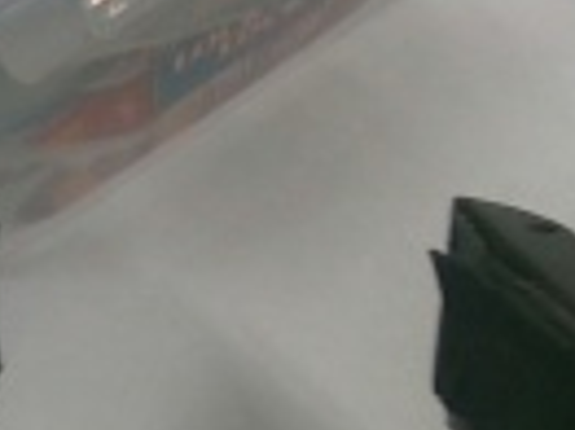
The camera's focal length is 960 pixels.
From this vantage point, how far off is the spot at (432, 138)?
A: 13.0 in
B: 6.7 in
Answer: B
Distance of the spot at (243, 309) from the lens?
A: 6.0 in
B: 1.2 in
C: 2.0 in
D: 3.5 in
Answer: A
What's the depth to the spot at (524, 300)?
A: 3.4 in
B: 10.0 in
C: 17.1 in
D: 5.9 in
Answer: A
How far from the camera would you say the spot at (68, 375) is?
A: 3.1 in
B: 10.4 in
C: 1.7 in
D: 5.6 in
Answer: D
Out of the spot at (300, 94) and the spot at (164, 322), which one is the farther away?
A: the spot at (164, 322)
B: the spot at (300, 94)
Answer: B
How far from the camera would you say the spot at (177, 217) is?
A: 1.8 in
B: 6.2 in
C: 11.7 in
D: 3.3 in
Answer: B
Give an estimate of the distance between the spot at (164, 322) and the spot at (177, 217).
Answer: 0.7 in
